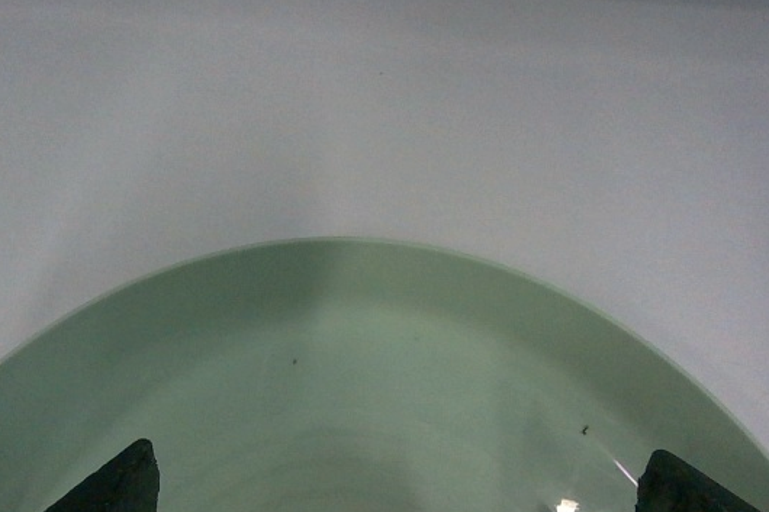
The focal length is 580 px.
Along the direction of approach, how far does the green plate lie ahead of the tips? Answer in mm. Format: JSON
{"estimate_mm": 31}
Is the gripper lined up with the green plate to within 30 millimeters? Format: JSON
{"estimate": true}
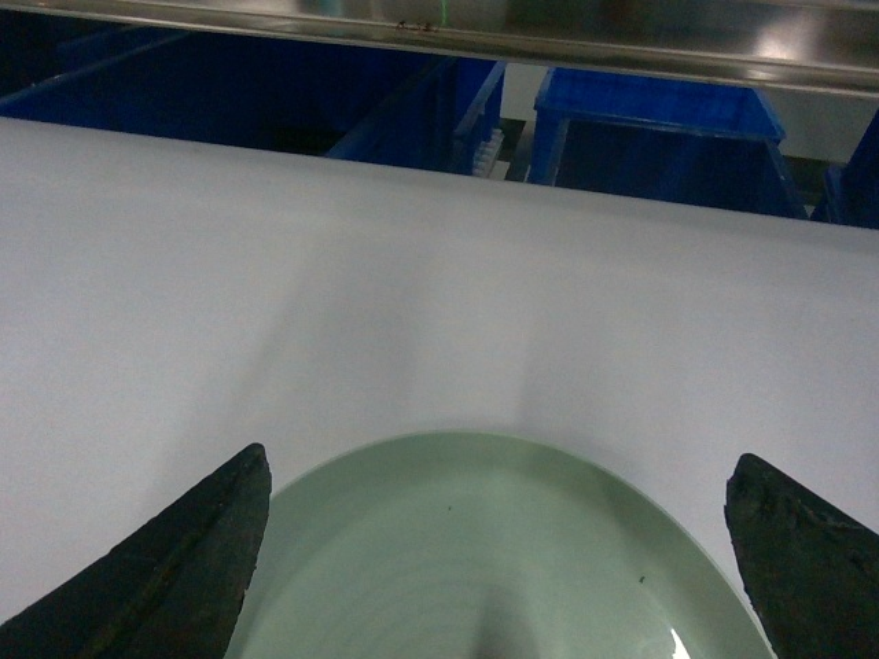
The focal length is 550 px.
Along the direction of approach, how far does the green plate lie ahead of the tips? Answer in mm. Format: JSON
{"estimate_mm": 49}
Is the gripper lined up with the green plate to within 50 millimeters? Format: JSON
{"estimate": false}
